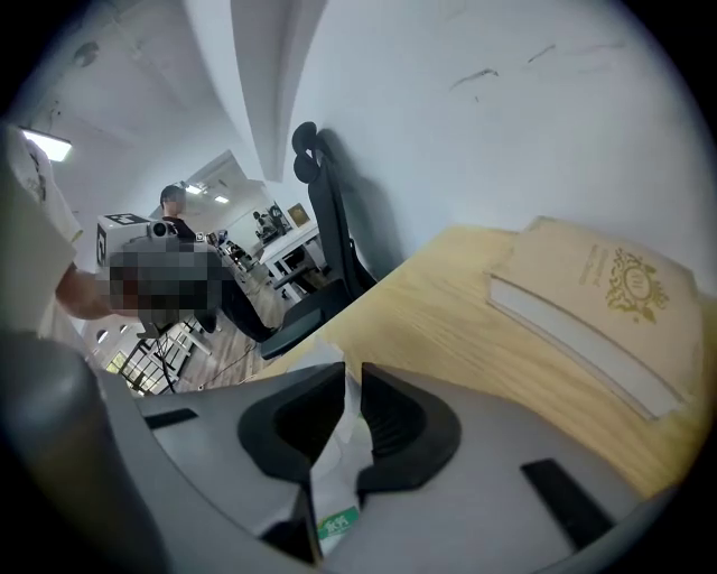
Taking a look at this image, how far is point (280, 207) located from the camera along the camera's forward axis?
1995mm

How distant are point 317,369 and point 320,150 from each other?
74.4 cm

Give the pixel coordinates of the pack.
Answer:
(334, 489)

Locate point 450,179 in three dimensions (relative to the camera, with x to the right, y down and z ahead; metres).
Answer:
(0.183, -0.201, 0.279)

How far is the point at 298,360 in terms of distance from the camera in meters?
0.257

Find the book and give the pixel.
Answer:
(604, 302)

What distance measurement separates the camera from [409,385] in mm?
76

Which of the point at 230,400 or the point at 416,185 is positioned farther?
the point at 416,185

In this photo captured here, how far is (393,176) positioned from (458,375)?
0.459 m

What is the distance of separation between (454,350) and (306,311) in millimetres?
883

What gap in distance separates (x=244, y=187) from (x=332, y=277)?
395.6 cm

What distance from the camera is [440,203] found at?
339 millimetres

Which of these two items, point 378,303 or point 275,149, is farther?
point 275,149

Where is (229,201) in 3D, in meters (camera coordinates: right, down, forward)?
(-3.460, -2.186, 3.663)

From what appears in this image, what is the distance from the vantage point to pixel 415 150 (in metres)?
0.298

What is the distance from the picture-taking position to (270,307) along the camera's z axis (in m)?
2.452

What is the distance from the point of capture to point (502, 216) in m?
0.233

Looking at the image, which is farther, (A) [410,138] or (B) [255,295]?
(B) [255,295]

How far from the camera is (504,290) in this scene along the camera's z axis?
141 mm
